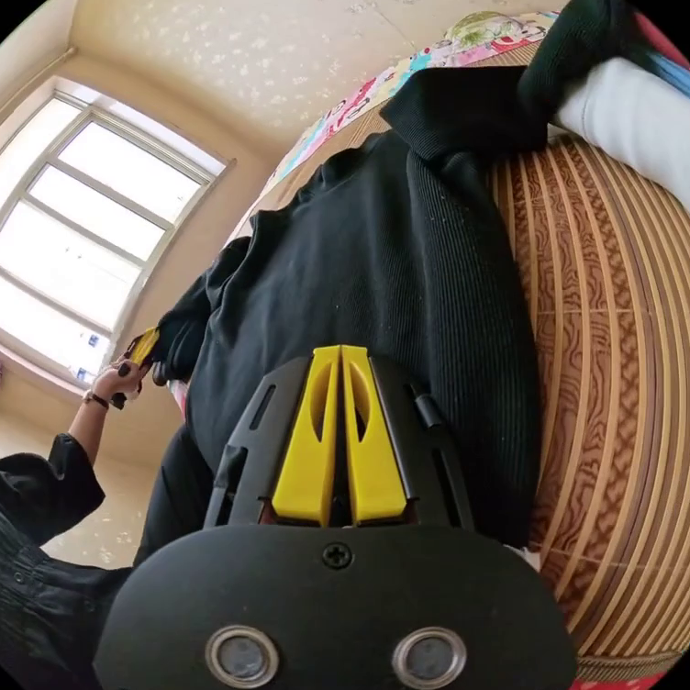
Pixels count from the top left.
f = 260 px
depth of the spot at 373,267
0.228 metres.

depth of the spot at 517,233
0.148 metres.

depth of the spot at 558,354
0.103 metres.

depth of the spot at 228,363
0.364 metres.

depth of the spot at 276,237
0.476 metres.

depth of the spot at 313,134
1.264 metres.

